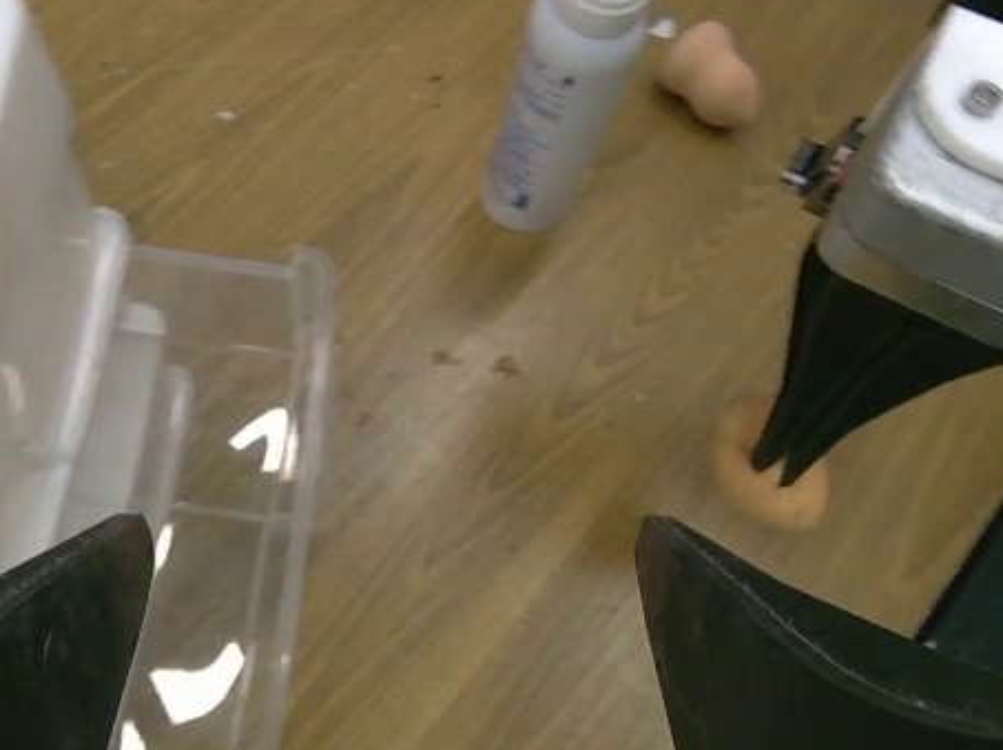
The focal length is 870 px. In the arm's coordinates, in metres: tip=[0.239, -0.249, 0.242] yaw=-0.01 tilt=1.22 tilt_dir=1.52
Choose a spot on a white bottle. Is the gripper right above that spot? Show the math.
White bottle: pixel (587, 12)
Going straight down, the gripper lands at: (351, 655)
Offset right in the image ≈ 0.070 m
Offset up in the image ≈ 0.204 m
Image right, in the arm's axes = (cos(yaw), sin(yaw)) = (cos(-0.01), sin(-0.01)) = (1.000, -0.010)
Image up, in the arm's axes = (-sin(yaw), cos(yaw)) = (0.010, 1.000)
Move = offset right × image right + offset up × image up = 0.070 × (1.000, -0.010) + 0.204 × (0.010, 1.000) = (0.072, 0.203) m
Goal = tip + move = (0.239, -0.249) + (0.072, 0.203) = (0.311, -0.046) m
Length of the move = √(0.072² + 0.203²) = 0.215 m
Lined up (within 0.02 m)? 0.215 ≥ 0.02, so no
